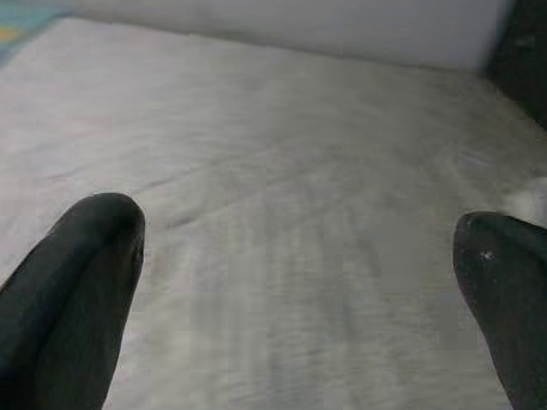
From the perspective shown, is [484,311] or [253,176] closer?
[484,311]

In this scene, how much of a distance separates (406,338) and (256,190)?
0.315 metres

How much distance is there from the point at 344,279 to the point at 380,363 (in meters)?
0.124

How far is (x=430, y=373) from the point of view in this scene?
0.532m

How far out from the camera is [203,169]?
0.777 m

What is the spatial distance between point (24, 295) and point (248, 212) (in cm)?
64.1

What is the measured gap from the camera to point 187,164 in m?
0.779

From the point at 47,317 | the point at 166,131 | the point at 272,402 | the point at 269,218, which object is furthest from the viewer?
the point at 166,131

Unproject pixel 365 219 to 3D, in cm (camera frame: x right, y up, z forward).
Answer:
(13.8, -2.3, 74.0)

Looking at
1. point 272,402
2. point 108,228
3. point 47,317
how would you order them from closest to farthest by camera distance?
point 47,317
point 108,228
point 272,402

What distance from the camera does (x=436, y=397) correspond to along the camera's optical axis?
510 mm

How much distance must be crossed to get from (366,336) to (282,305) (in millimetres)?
102

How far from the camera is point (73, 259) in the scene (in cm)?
7.3

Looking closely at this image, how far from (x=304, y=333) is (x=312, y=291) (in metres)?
0.067

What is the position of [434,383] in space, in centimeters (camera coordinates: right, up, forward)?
(17.1, -19.0, 52.3)

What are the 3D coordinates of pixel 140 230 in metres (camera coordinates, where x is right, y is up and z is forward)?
(-0.027, -0.005, 0.098)

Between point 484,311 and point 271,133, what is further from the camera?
point 271,133

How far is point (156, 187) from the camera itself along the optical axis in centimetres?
72.0

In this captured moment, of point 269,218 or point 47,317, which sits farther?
point 269,218

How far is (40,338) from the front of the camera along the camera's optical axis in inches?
2.40

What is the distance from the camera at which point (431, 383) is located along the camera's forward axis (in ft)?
1.714

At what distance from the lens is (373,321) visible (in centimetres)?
57.8

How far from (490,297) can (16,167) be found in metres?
0.748
